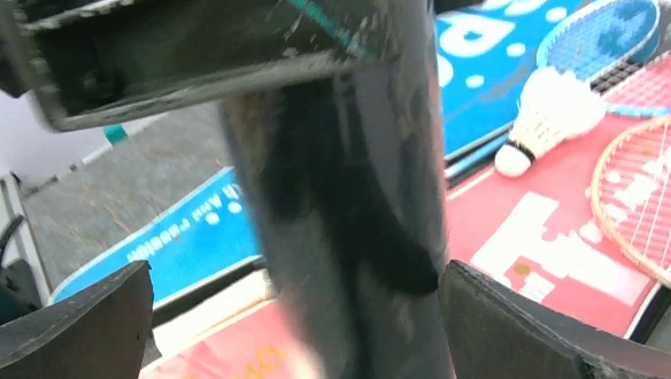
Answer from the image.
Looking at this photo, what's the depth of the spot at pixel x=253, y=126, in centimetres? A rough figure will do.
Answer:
Approximately 12 centimetres.
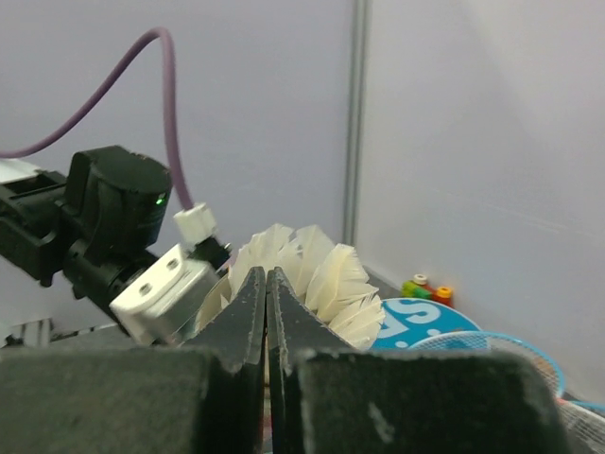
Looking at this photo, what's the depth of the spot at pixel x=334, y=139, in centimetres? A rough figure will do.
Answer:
Approximately 99 centimetres.
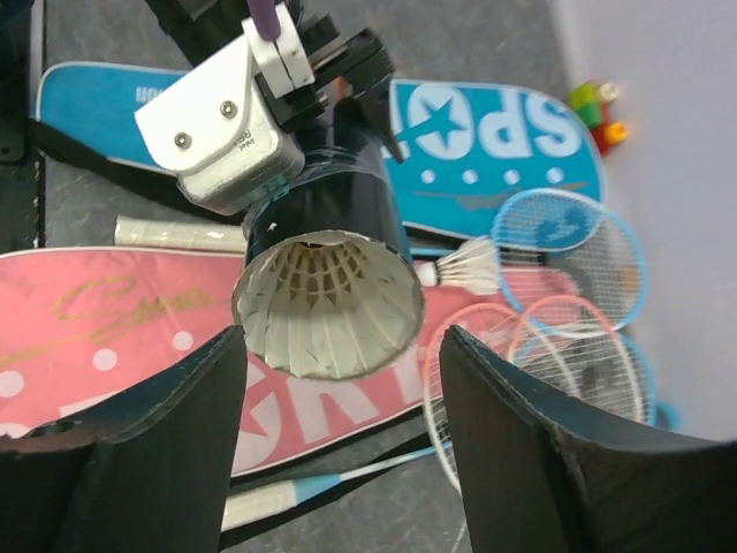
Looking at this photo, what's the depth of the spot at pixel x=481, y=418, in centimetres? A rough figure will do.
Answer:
Approximately 10 centimetres.
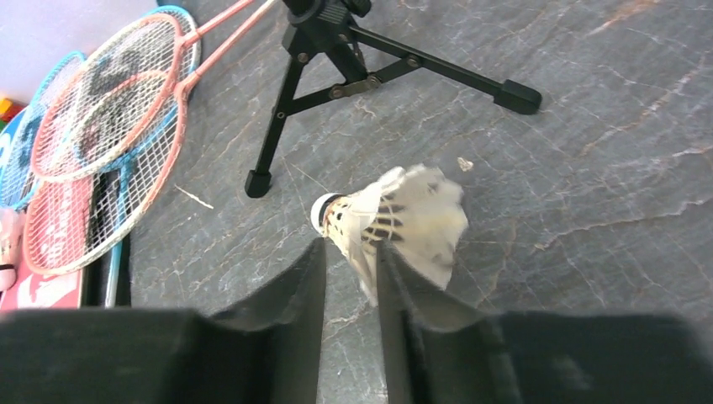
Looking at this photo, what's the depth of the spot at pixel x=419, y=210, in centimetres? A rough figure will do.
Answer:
Approximately 15 centimetres.
